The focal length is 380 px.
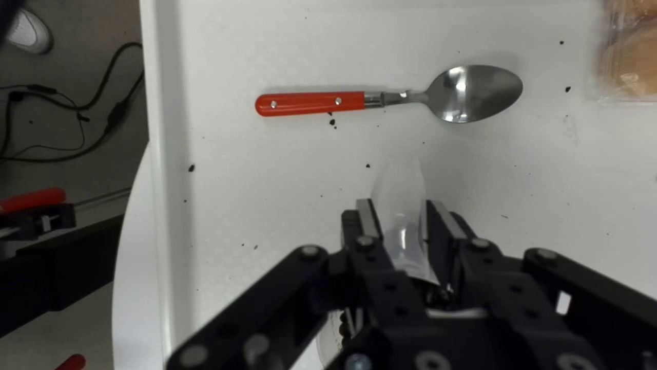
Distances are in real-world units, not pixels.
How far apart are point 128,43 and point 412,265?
1.253 m

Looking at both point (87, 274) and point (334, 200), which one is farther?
point (87, 274)

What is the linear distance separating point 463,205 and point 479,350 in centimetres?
22.9

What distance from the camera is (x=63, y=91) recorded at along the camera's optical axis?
118.1 centimetres

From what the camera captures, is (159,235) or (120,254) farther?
(120,254)

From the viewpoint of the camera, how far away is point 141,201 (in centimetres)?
34.5

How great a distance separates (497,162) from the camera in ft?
0.965

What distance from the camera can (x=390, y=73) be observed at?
0.295 meters

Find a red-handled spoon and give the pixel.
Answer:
[310,103]

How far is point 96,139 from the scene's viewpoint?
46.91 inches

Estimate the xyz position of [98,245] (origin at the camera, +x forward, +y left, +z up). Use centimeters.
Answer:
(53.3, 32.4, -8.5)

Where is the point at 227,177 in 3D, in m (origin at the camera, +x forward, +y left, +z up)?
(0.325, 0.087, 0.008)

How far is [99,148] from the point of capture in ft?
3.921

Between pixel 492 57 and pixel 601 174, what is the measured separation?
4.79 inches

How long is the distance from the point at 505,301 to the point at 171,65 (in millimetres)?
302

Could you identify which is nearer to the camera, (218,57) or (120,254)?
(218,57)

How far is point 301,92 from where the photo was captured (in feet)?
1.003

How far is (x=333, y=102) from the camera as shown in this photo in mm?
293
